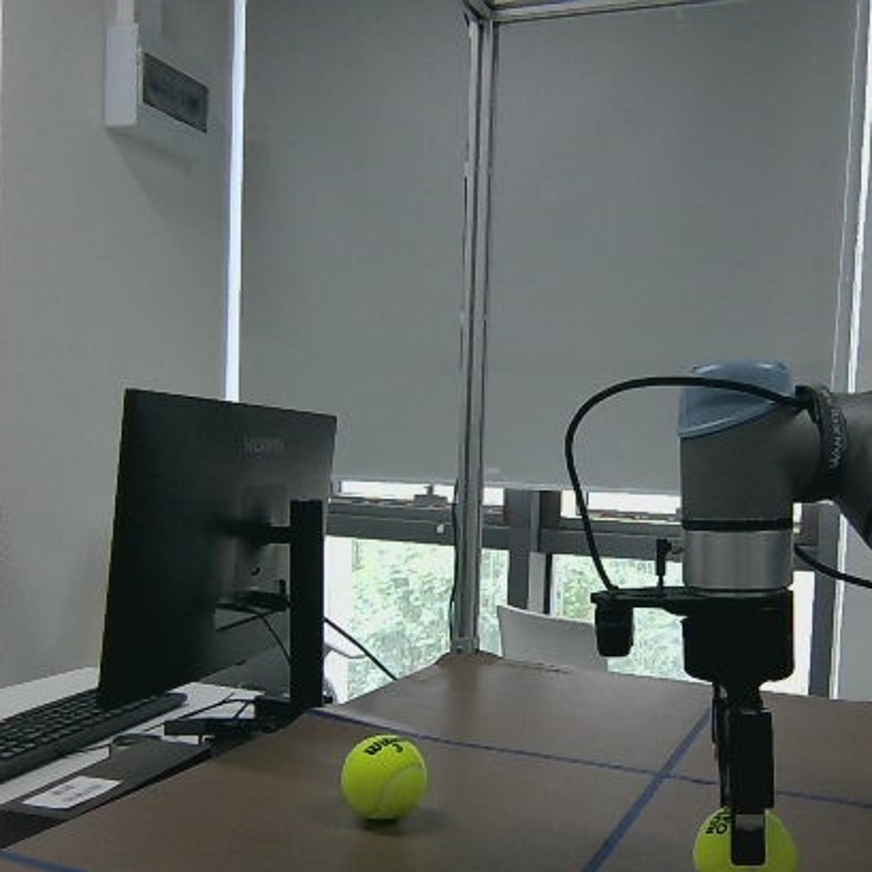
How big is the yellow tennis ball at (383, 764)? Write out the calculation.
Real span ≈ 6.6 cm
Opposite edges: (383, 734), (383, 819)
Span in the image = 819 - 734 = 85 px
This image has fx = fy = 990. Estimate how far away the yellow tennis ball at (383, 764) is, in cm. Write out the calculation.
Distance = focal length × real span / span in the image = 990 × 6.6 / 85 = 76.9 cm
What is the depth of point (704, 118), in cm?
238.1
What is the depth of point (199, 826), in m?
0.767
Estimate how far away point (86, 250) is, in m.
2.219
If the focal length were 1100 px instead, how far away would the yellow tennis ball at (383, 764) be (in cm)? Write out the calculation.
Distance = focal length × real span / span in the image = 1100 × 6.6 / 85 = 85.4 cm
